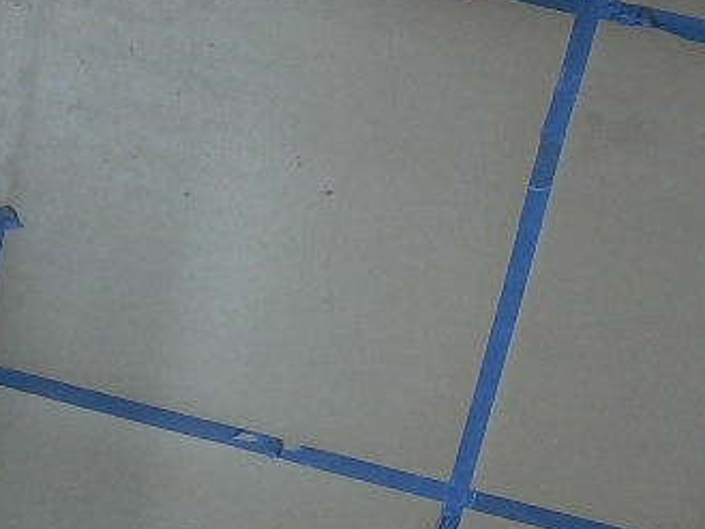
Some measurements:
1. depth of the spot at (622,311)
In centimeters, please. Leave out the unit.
45.2
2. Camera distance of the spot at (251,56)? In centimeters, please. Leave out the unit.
45.1
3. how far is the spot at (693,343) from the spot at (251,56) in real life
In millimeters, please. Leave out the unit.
242
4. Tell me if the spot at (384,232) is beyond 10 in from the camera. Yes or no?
Yes
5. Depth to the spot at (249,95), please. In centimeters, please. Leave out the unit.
45.5
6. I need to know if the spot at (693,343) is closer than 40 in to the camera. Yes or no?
Yes
